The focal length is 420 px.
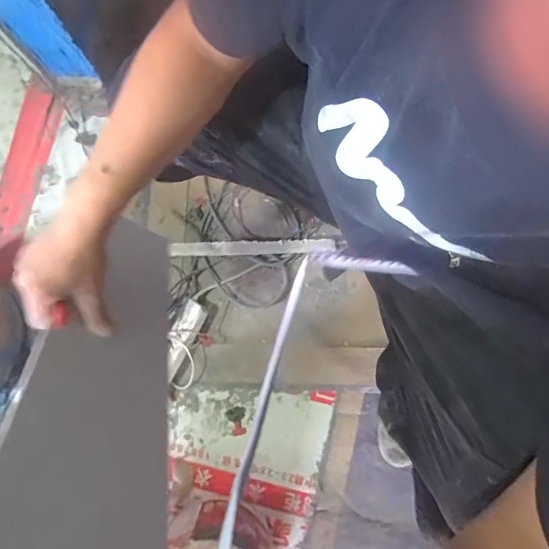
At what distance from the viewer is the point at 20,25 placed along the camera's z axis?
0.695 m

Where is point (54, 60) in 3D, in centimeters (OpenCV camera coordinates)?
(-43.8, -42.7, 77.7)

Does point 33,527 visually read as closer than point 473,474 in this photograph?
Yes

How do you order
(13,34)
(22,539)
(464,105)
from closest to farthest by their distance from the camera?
(464,105)
(22,539)
(13,34)

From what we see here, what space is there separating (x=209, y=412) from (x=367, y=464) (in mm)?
342

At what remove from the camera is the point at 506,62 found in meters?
0.209

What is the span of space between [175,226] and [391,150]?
27.08 inches

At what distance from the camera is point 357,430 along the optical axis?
2.931ft

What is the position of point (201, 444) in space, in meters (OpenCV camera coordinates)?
(-0.155, 0.351, 0.885)

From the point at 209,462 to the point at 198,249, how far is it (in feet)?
1.452

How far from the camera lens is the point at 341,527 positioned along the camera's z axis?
0.876 m

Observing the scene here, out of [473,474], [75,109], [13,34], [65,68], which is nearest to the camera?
[473,474]

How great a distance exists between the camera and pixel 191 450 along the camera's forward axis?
882mm

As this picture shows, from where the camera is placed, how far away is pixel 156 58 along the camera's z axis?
1.222 ft

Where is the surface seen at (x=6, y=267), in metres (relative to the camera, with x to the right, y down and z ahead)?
(-0.597, -0.017, 0.894)

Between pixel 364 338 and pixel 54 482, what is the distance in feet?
2.131

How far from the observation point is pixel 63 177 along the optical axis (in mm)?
911

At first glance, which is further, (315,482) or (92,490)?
(315,482)

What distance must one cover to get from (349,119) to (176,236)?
67.1 cm

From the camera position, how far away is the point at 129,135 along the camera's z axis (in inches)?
15.76

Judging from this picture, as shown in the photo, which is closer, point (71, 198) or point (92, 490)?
point (92, 490)

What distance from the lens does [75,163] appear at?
0.922m

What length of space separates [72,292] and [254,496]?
0.637 meters
